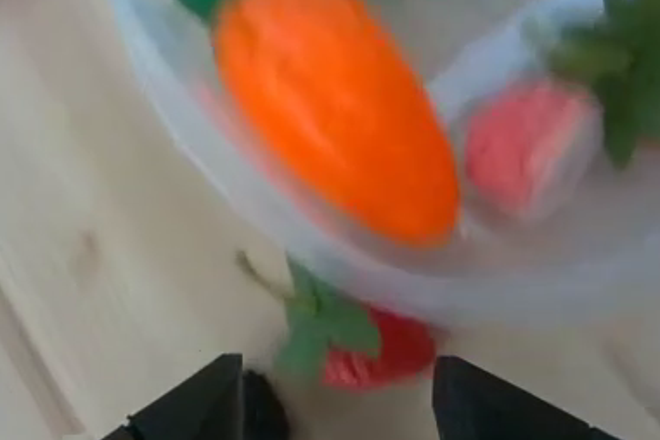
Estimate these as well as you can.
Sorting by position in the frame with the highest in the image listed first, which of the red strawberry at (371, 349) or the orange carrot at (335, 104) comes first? the orange carrot
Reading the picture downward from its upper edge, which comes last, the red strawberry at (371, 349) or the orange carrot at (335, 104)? the red strawberry
